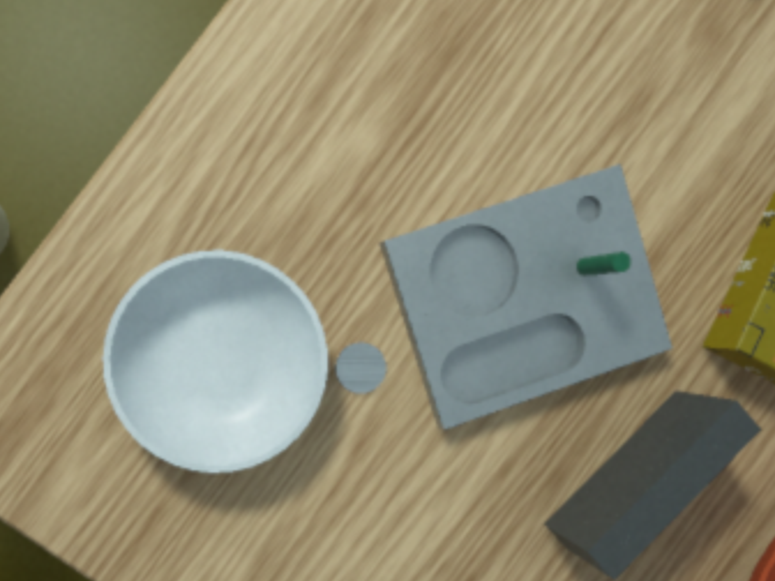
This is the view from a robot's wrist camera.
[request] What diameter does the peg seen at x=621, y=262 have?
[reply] Roughly 1 centimeter
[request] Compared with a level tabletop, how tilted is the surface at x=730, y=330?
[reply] Roughly 89 deg
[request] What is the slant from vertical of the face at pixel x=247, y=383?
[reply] Roughly 89 deg
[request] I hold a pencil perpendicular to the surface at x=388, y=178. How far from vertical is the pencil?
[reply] Roughly 0 deg
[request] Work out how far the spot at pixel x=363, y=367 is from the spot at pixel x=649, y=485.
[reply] Roughly 15 centimeters
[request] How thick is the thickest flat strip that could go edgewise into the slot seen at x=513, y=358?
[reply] Roughly 3 centimeters
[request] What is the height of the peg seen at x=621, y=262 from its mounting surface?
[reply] Roughly 4 centimeters
